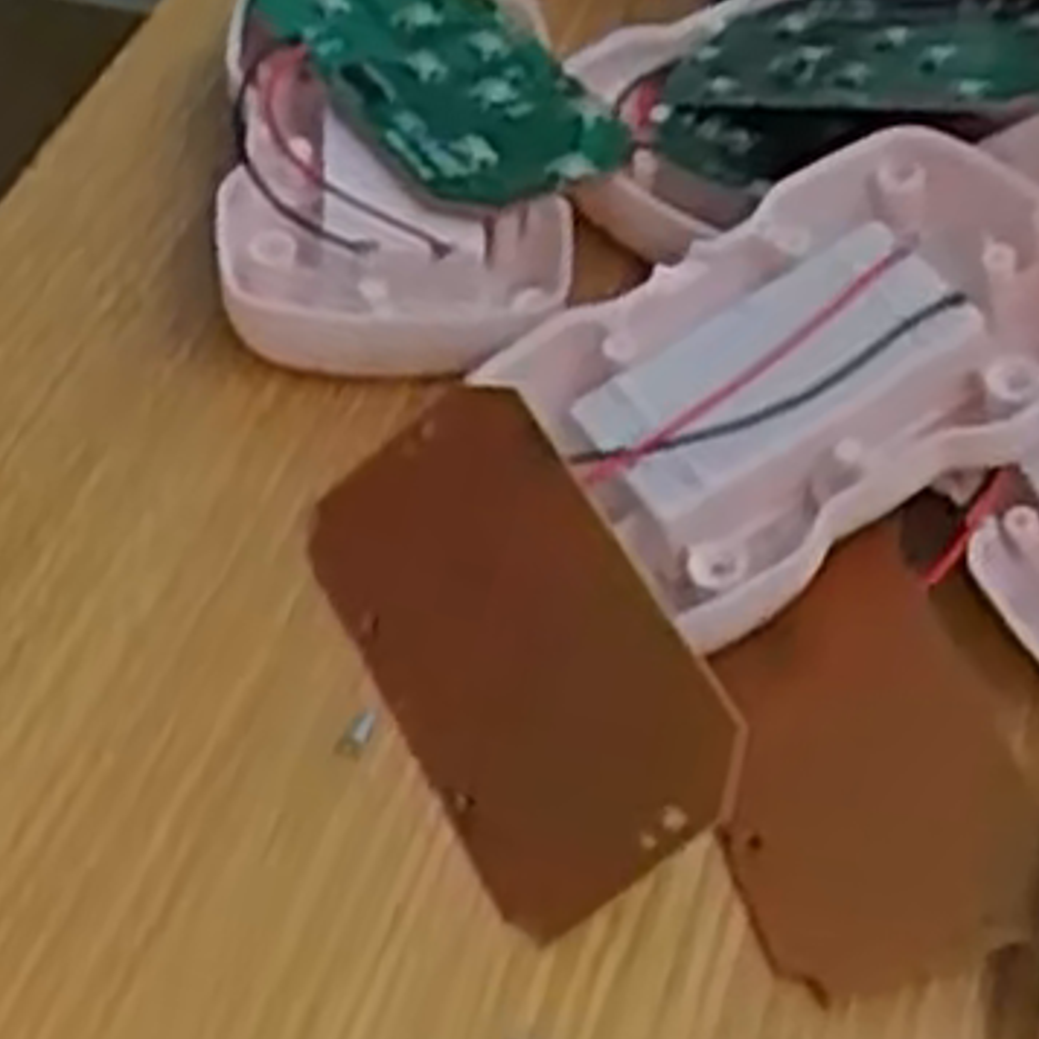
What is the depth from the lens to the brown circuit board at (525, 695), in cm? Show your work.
Opposite edges: (370, 455), (656, 865)
Physical size across the view: about 6.5 cm
Apparent size = sqrt((656 - 370)^2 + (865 - 455)^2) = 500 px
Focal length: about 2090 px
Distance from the camera = focal length * physical size / apparent size = 2090 * 6.5 / 500 = 27.2 cm
